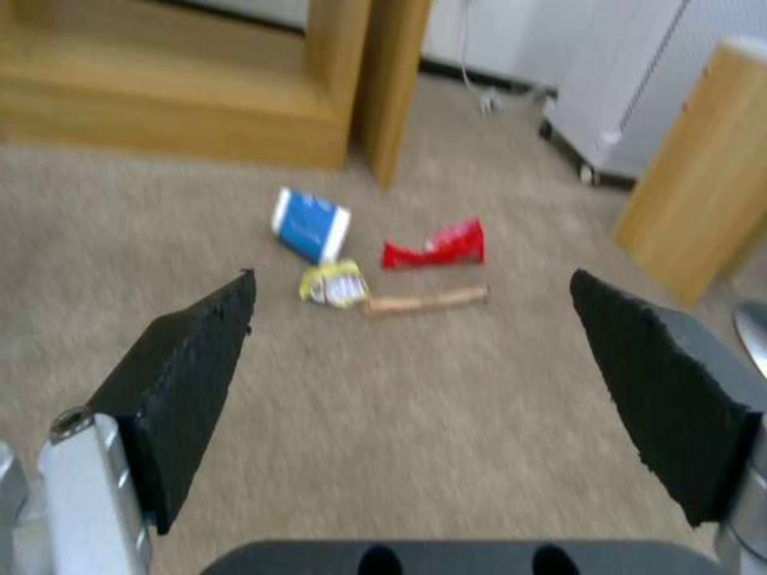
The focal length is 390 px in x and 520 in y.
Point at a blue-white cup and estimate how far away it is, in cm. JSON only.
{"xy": [310, 224], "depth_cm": 65.7}
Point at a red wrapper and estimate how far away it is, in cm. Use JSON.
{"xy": [459, 244], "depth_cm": 79.7}
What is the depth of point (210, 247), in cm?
65.5
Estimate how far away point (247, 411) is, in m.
0.51
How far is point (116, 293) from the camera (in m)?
0.55
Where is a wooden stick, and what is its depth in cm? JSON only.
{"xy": [379, 306], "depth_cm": 68.0}
